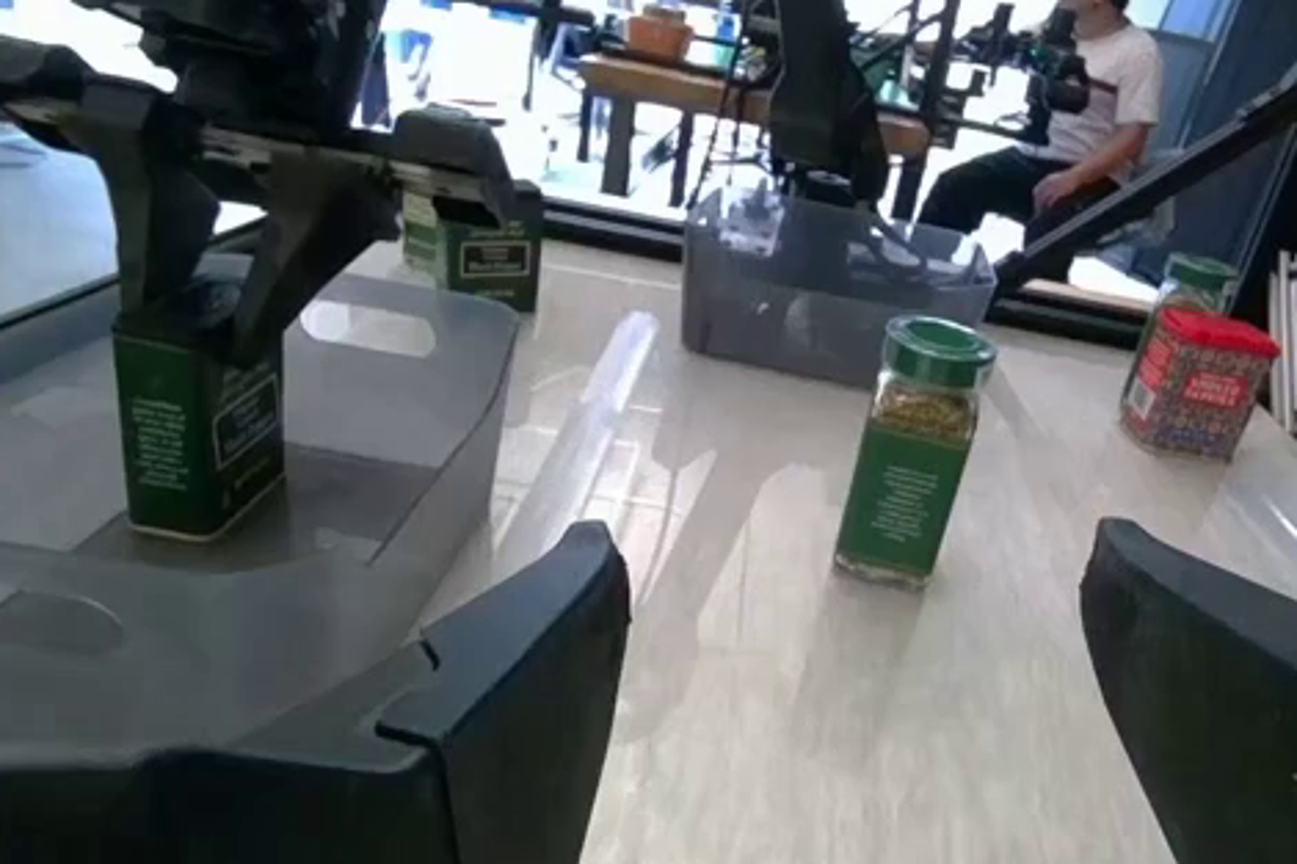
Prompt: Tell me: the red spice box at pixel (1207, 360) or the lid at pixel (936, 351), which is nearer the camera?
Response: The lid.

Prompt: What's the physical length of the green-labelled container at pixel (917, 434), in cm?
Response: About 12.5cm.

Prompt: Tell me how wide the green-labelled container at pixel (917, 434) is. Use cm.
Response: About 4.6cm.

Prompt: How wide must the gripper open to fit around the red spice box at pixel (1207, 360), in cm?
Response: About 8.3cm.

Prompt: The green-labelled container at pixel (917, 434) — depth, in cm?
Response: About 38.9cm.

